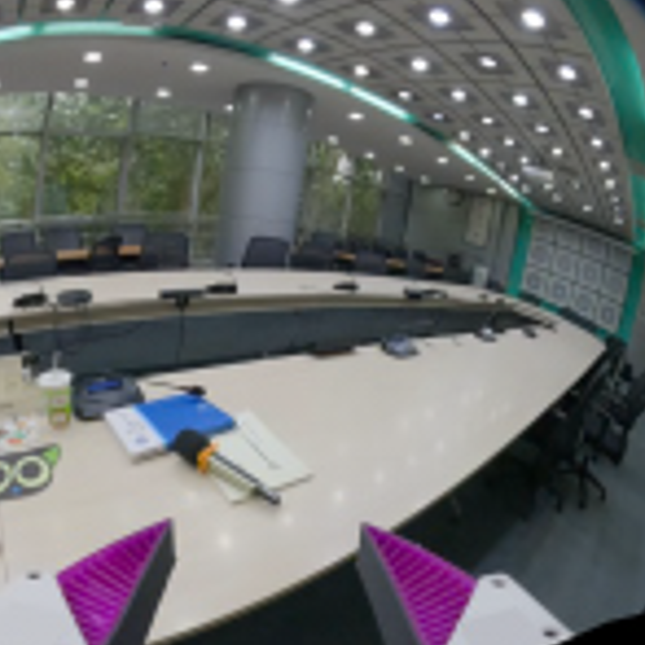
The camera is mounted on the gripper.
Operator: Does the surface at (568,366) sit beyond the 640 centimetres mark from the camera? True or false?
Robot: false
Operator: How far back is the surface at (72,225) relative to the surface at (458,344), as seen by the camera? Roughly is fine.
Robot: 221 centimetres
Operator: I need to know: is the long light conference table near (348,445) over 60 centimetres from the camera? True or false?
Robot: true
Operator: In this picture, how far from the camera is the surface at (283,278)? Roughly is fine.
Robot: 325 centimetres
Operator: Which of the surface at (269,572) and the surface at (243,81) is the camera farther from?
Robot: the surface at (243,81)
